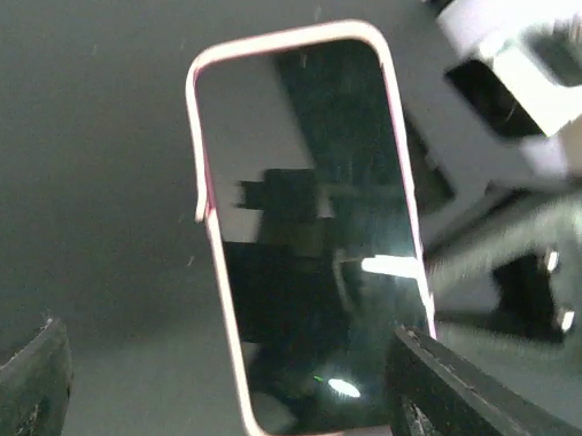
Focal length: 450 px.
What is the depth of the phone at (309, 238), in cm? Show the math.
Physical span ≈ 7.5 cm
Edges: (213, 254), (417, 222)
Span in the image = √((417 − 213)² + (254 − 222)²) = 206 px
Depth = focal length × physical span / span in the image = 450 × 7.5 / 206 = 16.4 cm
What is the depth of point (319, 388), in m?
0.16
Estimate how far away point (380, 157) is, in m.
0.16
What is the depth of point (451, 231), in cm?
18.0
